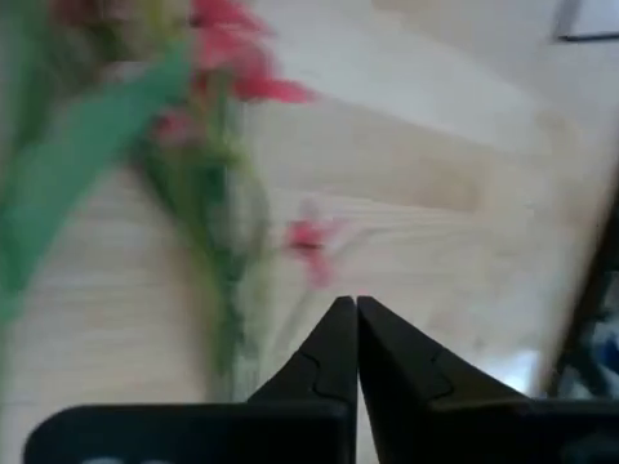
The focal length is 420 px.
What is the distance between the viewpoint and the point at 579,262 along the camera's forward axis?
50.1cm

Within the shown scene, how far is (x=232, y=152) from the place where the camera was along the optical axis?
181 mm

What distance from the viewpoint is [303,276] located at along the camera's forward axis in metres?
0.226

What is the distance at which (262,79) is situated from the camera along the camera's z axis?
0.180 metres

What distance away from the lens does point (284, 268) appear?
0.216 meters

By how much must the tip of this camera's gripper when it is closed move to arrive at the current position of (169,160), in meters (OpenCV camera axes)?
(-0.066, -0.048, 0.056)

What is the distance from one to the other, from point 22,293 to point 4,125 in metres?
0.057

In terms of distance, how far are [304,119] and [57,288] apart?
4.95 inches

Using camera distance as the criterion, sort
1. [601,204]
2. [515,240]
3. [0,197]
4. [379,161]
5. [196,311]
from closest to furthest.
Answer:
[0,197]
[196,311]
[379,161]
[515,240]
[601,204]

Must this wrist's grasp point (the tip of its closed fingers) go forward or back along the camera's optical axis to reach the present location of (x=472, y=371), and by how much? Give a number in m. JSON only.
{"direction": "back", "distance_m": 0.044}

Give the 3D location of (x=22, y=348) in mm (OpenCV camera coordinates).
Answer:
(-104, 42, 151)

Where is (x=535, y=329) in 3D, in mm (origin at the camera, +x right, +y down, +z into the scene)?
(257, 111, 469)

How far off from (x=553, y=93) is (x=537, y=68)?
0.041 meters

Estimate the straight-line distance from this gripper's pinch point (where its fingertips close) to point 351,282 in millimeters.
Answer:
143

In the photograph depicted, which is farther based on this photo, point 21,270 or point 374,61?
point 374,61

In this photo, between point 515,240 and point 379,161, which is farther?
point 515,240

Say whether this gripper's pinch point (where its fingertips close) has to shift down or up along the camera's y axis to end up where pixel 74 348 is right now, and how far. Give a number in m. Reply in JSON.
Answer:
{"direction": "down", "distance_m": 0.025}

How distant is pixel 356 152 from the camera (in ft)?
0.738

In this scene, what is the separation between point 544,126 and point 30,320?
37.9 centimetres

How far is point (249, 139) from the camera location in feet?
0.605

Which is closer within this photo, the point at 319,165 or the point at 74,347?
the point at 74,347

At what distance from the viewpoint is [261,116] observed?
185mm

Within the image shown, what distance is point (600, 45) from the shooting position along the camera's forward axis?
1.221 feet

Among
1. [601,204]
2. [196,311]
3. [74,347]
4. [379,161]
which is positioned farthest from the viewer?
[601,204]

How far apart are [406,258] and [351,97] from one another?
117 millimetres

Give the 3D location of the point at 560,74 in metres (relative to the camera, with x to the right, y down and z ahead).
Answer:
(0.207, -0.130, 0.341)

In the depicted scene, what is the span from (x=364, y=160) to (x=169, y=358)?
14.1 centimetres
